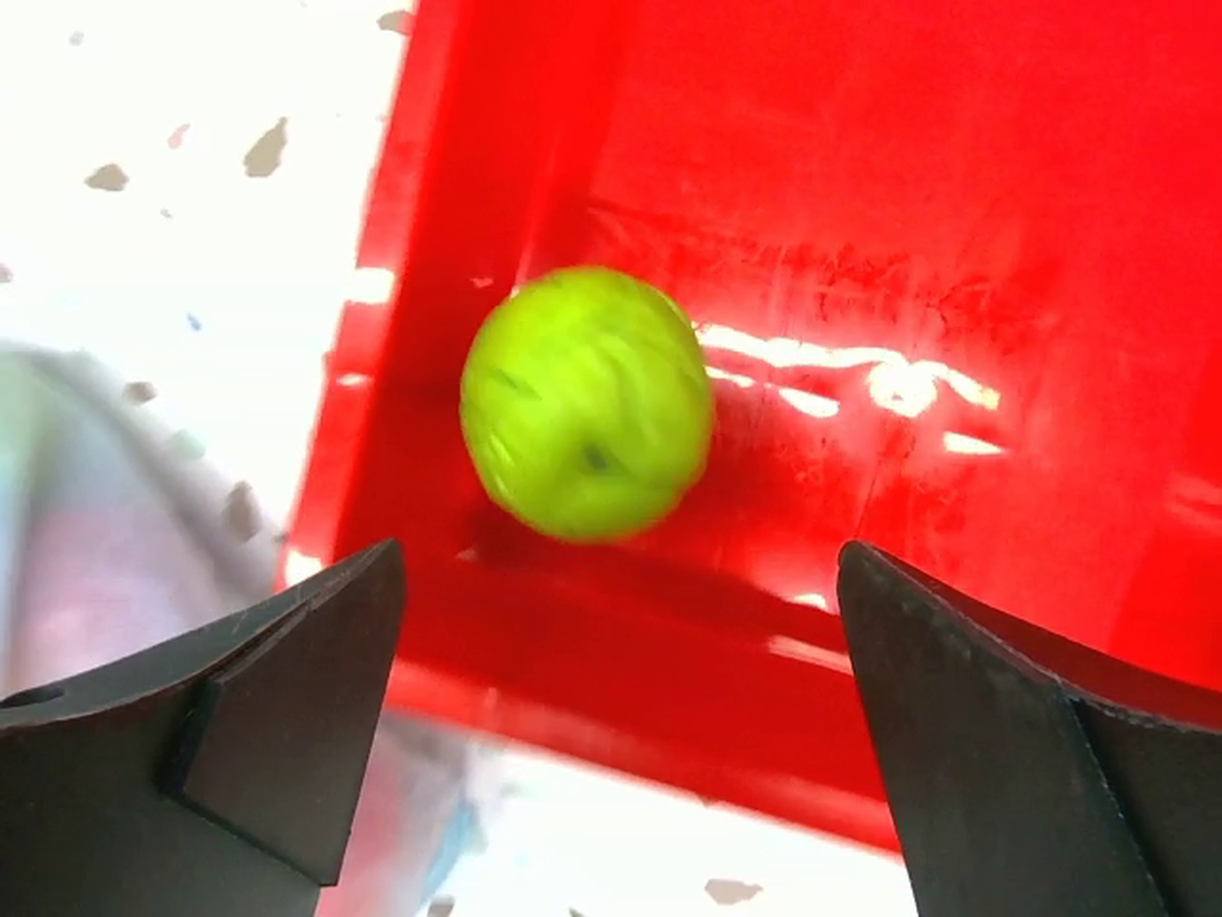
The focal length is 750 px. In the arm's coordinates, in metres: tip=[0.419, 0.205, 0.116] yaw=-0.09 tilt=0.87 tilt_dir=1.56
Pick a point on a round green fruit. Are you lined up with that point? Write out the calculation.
Round green fruit: pixel (587, 430)
Going straight down, the gripper lands at: (638, 536)
Error right in the image ≈ -0.011 m
Error up in the image ≈ 0.027 m
Image right, in the arm's axes = (cos(yaw), sin(yaw)) = (cos(-0.09), sin(-0.09)) = (0.996, -0.090)
Image up, in the arm's axes = (-sin(yaw), cos(yaw)) = (0.090, 0.996)
Move = error right × image right + error up × image up = -0.011 × (0.996, -0.090) + 0.027 × (0.090, 0.996) = (-0.009, 0.028) m
Goal = tip + move = (0.419, 0.205) + (-0.009, 0.028) = (0.410, 0.233) m
Length of the move = √((-0.009)² + 0.028²) = 0.029 m
Lined up (within 0.02 m)? 0.029 ≥ 0.02, so no
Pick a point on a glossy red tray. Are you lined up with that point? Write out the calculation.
Glossy red tray: pixel (1070, 230)
Going straight down, the gripper lands at: (638, 536)
Error right in the image ≈ 0.128 m
Error up in the image ≈ 0.089 m
Image right, in the arm's axes = (cos(yaw), sin(yaw)) = (cos(-0.09), sin(-0.09)) = (0.996, -0.090)
Image up, in the arm's axes = (-sin(yaw), cos(yaw)) = (0.090, 0.996)
Move = error right × image right + error up × image up = 0.128 × (0.996, -0.090) + 0.089 × (0.090, 0.996) = (0.135, 0.077) m
Goal = tip + move = (0.419, 0.205) + (0.135, 0.077) = (0.554, 0.282) m
Length of the move = √(0.135² + 0.077²) = 0.155 m
Lined up (within 0.02 m)? 0.155 ≥ 0.02, so no
